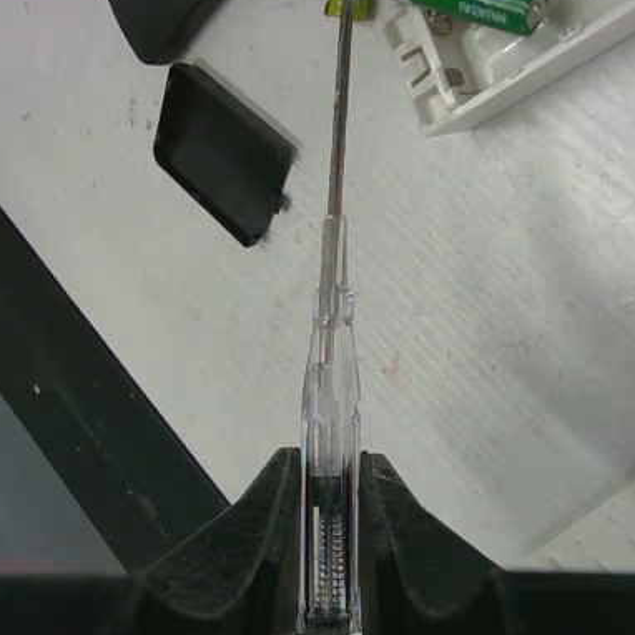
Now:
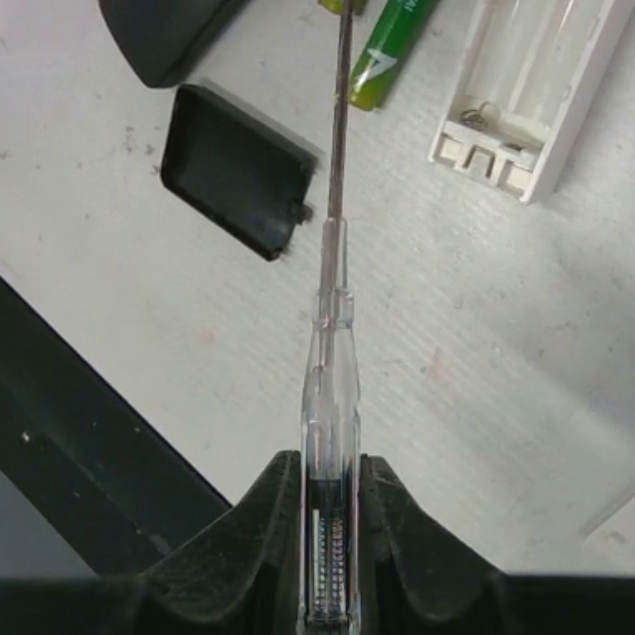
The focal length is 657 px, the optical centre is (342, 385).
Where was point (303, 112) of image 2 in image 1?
[285, 99]
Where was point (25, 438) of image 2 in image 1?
[36, 389]
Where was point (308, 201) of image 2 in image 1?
[286, 191]
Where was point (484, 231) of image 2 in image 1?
[446, 239]
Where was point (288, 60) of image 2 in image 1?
[273, 46]
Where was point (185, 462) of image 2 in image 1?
[171, 432]
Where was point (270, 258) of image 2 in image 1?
[247, 243]
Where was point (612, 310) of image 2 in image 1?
[563, 333]
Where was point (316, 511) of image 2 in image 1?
moved
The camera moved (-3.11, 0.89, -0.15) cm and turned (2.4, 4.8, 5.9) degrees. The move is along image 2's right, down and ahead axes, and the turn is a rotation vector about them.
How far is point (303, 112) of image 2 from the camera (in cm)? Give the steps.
Same point in image 1: (285, 99)
Lens distortion: small
Without the rotation = (285, 99) rotated by (-2.4, -4.8, -5.9) degrees = (203, 138)
Disparity in x = 203 - 303 = -100 px
Pixels from centre = 203 - 342 = -139 px
Depth = (focal length * move right - pixels from centre * move ahead) / disparity = (657 * (-3.11) - (-139) * (-0.15)) / (-100) = (-2043.27 - 20.85) / (-100) = -2064.12 / (-100) = 20.6 cm
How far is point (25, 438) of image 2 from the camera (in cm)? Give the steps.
Same point in image 1: (36, 389)
Lens distortion: small
Without the rotation = (36, 389) rotated by (-2.4, -4.8, -5.9) degrees = (-31, 453)
Disparity in x = -31 - 25 = -56 px
Pixels from centre = -31 - 342 = -373 px
Depth = (focal length * move right - pixels from centre * move ahead) / disparity = (657 * (-3.11) - (-373) * (-0.15)) / (-56) = (-2043.27 - 55.95) / (-56) = -2099.22 / (-56) = 37.5 cm
